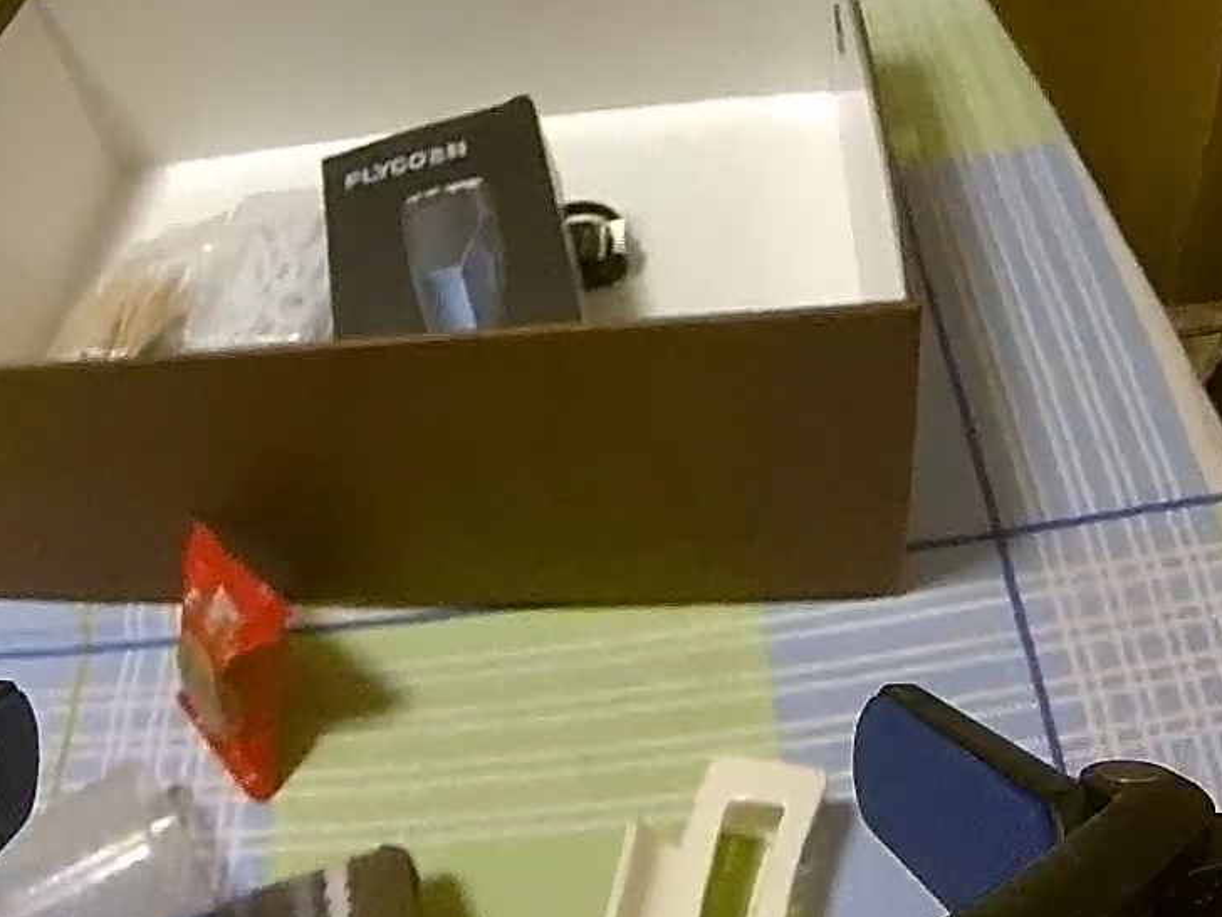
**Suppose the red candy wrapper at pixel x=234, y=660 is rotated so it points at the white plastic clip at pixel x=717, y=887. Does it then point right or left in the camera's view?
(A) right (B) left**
A

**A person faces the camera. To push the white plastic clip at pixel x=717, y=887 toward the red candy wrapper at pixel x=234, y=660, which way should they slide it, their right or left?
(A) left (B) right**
B

